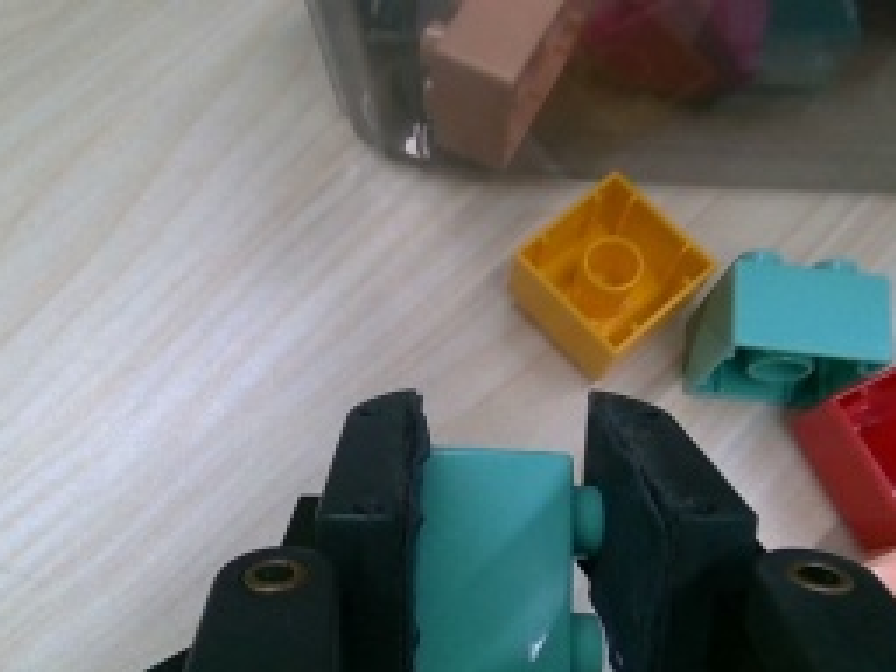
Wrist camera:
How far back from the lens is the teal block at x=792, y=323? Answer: 0.150 m.
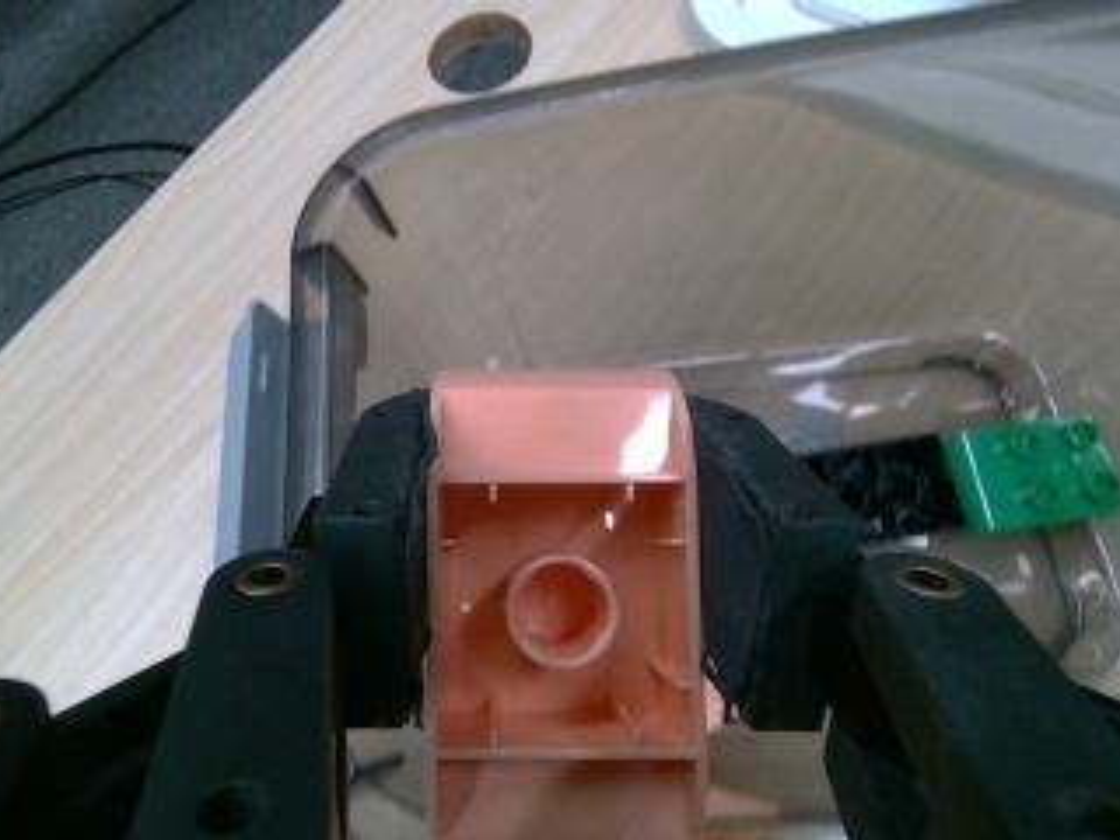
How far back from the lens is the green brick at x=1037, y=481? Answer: 0.225 m.
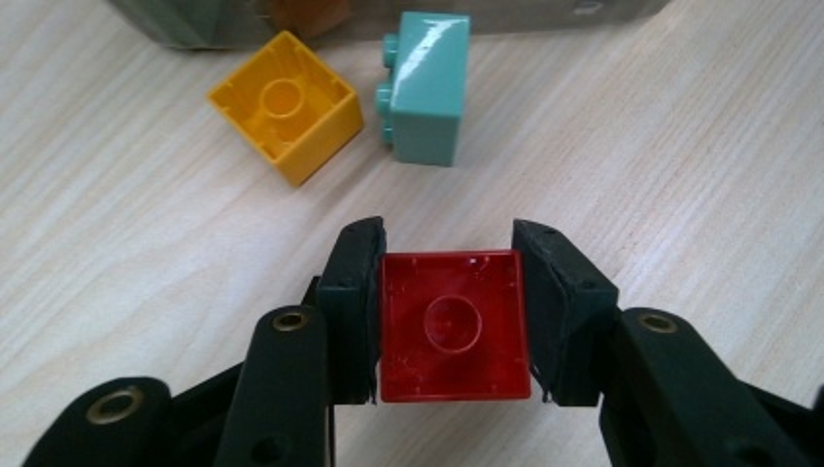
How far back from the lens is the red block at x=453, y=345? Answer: 0.087 m.
